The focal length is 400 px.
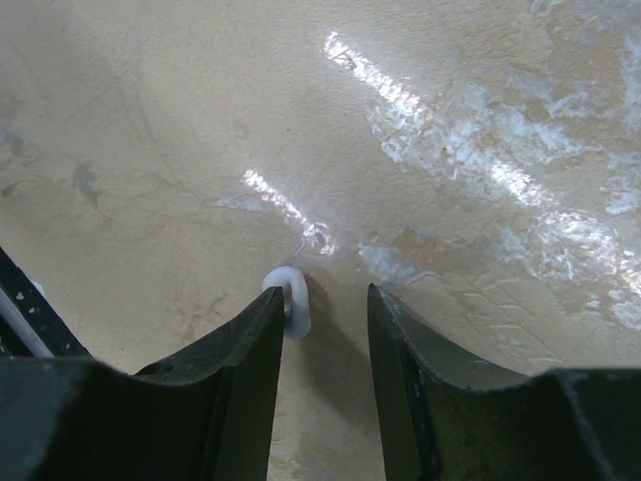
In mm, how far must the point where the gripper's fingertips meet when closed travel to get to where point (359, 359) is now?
30

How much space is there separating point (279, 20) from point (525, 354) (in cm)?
15.9

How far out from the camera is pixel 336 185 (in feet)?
0.509

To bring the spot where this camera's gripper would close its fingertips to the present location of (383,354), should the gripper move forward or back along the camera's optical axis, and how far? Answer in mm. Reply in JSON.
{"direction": "back", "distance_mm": 46}

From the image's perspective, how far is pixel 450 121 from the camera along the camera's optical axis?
0.140 metres

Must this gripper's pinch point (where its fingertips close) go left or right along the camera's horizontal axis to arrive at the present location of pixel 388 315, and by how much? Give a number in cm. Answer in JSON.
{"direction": "right", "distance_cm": 1.8}

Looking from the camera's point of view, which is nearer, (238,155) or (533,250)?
(533,250)

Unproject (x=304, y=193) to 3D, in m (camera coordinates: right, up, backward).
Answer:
(-0.009, 0.021, -0.160)

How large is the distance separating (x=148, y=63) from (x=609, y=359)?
222mm

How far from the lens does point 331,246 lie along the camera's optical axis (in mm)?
157

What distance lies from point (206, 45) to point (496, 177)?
0.134 metres

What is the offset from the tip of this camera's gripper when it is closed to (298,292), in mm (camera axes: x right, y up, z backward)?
(-10, 0, -9)

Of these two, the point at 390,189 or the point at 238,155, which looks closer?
the point at 390,189

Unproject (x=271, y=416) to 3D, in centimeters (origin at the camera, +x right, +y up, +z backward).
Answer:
(-1.7, -5.1, -11.7)

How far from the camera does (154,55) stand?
7.16 inches

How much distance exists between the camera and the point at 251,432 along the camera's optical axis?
8.6 centimetres

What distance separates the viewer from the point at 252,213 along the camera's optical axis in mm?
168

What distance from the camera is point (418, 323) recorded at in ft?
0.339

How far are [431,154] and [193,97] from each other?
10.8 cm

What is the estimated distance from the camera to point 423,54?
0.142m

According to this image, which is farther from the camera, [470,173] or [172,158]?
[172,158]

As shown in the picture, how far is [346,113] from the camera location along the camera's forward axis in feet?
0.501

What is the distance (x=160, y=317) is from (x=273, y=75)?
0.122m

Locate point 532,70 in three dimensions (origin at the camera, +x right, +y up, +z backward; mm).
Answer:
(68, 59, -130)

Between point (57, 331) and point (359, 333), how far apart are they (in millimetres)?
172
